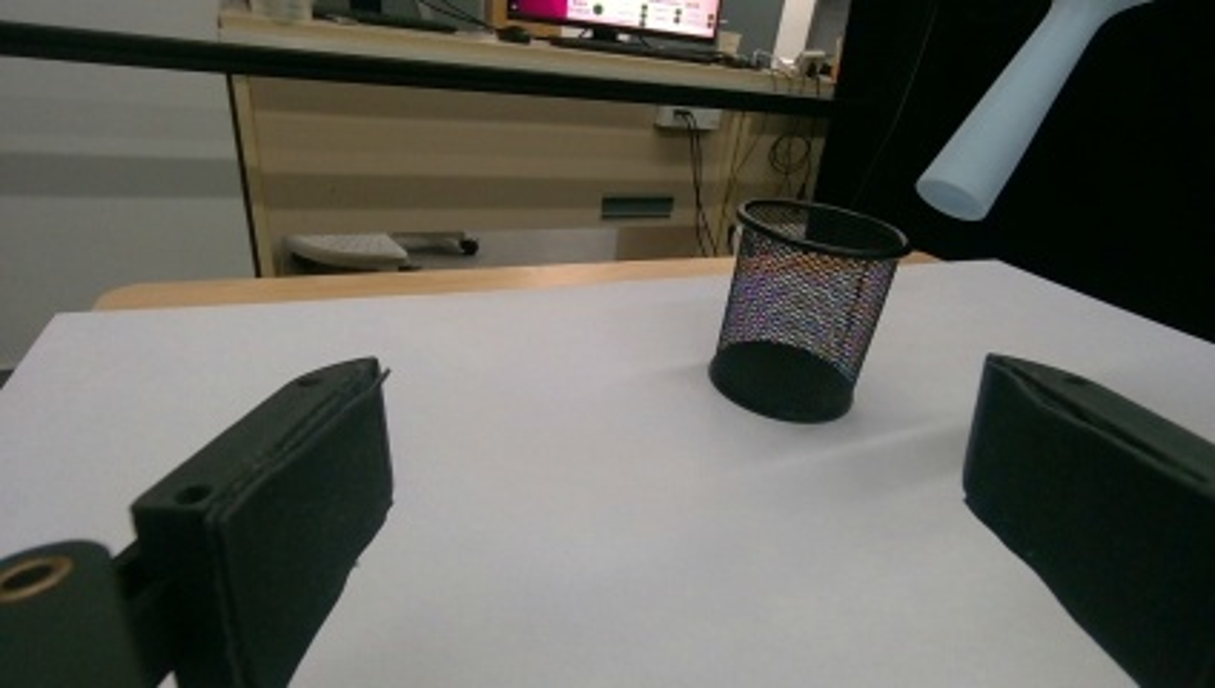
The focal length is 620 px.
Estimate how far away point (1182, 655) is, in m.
0.064
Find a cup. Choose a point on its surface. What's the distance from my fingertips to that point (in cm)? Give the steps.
Where the fingertips would meet: at (661, 385), depth: about 11.4 cm
Cup: at (803, 305), depth: about 30.5 cm
Ahead = object depth - fingertip depth = 30.5 - 11.4 = 19.1 cm
Right of the fingertips: about 8.6 cm
Down from the fingertips: about -2.6 cm
Total distance = sqrt(ahead^2 + right^2 + down^2) = sqrt(19.1^2 + 8.6^2 + (-2.6)^2) = 21.1 cm
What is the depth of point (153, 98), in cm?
109.9
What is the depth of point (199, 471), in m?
0.062
